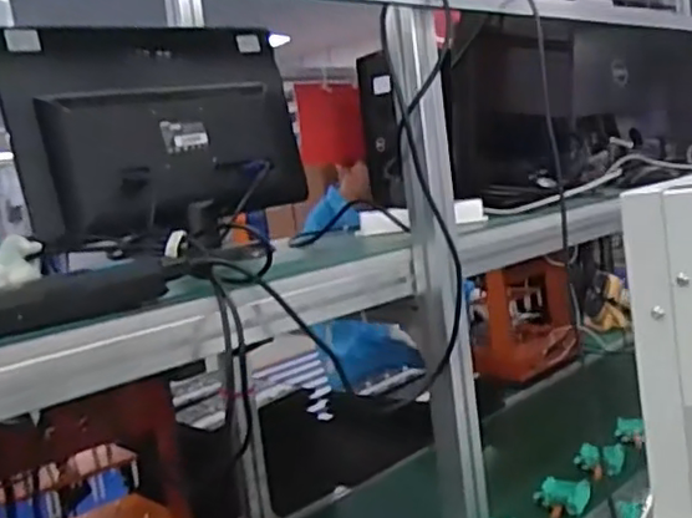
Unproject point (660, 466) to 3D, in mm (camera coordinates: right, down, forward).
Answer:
(188, 124, 453)

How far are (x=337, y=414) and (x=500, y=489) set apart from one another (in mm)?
657

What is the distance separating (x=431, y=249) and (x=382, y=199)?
0.45 m

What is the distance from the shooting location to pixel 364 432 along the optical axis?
1.52m

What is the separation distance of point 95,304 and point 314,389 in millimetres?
810

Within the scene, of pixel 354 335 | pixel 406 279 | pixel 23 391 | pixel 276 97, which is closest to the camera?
pixel 23 391

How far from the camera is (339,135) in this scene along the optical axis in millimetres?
1442

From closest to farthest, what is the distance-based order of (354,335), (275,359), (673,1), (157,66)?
1. (157,66)
2. (275,359)
3. (354,335)
4. (673,1)

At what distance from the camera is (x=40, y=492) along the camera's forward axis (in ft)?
3.43

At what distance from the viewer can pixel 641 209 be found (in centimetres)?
43.4

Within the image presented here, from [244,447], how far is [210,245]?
0.41m

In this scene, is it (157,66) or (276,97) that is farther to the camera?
(276,97)

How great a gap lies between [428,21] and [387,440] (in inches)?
37.81

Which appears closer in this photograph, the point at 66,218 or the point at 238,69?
the point at 66,218

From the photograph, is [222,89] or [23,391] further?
[222,89]

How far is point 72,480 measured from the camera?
121.2 cm

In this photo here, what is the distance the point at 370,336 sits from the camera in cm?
203.7

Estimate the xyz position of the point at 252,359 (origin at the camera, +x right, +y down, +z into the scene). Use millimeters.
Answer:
(-162, 173, 1300)

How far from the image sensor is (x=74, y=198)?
0.91m

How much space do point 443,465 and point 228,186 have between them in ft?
1.56

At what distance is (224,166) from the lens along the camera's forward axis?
106.1 centimetres

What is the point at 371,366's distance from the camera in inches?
79.71

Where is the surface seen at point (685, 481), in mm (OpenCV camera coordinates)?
(199, 130, 446)
